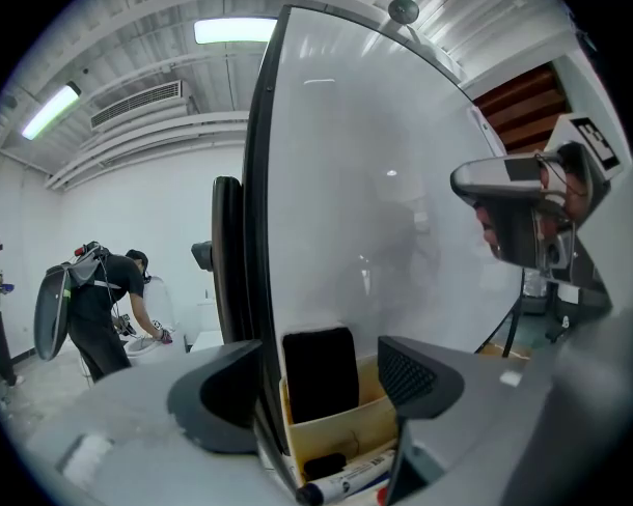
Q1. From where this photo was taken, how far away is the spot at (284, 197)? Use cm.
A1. 11.8 centimetres

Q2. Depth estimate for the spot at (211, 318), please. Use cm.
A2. 136.9 centimetres

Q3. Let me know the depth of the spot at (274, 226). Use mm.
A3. 114 millimetres

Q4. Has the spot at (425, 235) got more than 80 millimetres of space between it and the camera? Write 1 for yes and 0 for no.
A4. 1

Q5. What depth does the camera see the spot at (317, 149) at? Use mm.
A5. 129 millimetres

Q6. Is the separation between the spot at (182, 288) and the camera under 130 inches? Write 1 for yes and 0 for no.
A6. 1

